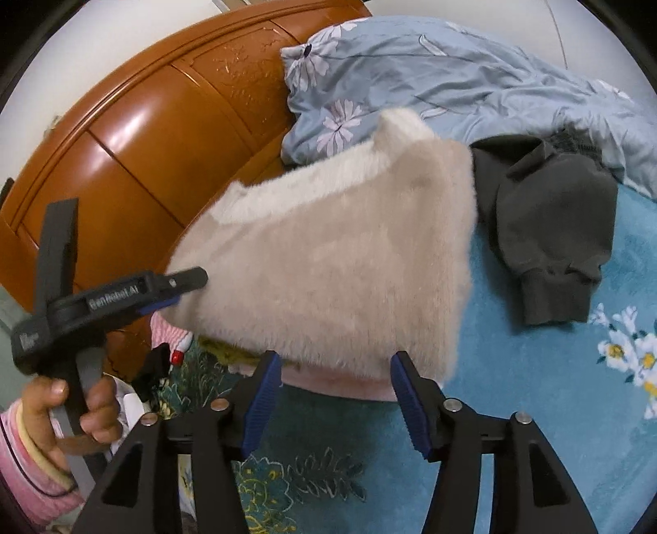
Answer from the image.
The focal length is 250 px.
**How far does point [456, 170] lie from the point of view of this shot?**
The camera is 14.3 centimeters from point [456, 170].

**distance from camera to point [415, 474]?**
Looks like 19.2 centimeters.

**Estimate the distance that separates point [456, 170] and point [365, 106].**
Around 46.8 centimeters, point to point.

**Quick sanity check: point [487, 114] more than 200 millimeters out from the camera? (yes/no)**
yes

